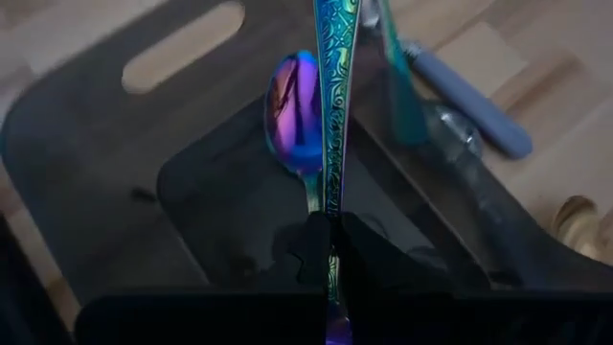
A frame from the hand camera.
Estimate how far the iridescent spoon near [335, 86] lies from the dark tray near [225, 201] in the physical scene. Answer in centimetres. Answer: About 10.1 cm.
Estimate how far point [78, 206] lies from point [32, 164] in the physical scene. Answer in centimetres. Answer: About 3.7 cm.
Estimate how far point [506, 197] lies from point [395, 175] in the physical scene. Answer in centimetres. Answer: About 6.3 cm.
Estimate how far point [179, 171] lies from point [452, 221] in the physical scene. Answer in centimetres. Answer: About 15.1 cm.
Compare the depth of point [490, 196] and the iridescent spoon near [335, 86]; which is closer to the camera? Answer: The iridescent spoon near [335, 86].
